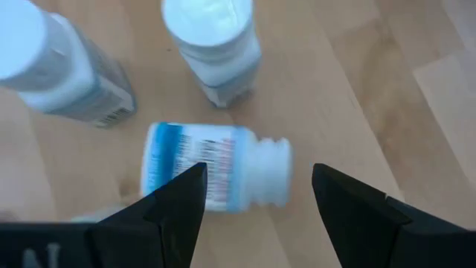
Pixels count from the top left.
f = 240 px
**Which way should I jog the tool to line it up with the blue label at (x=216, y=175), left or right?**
Left

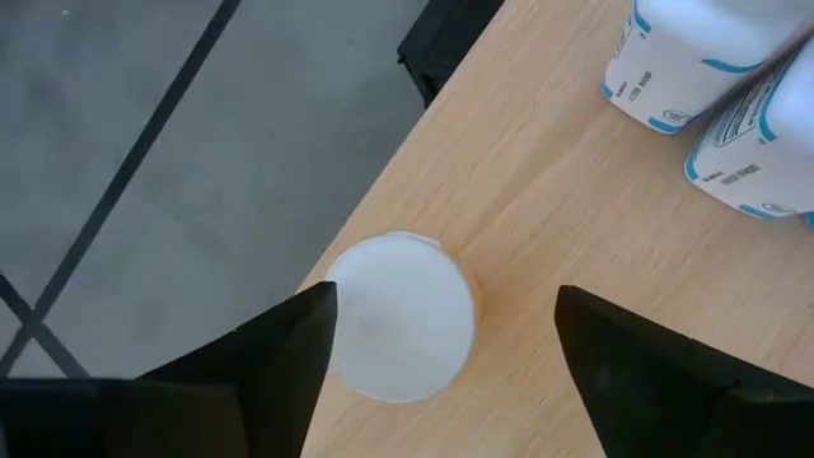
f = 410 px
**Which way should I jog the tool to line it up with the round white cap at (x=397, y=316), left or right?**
Left

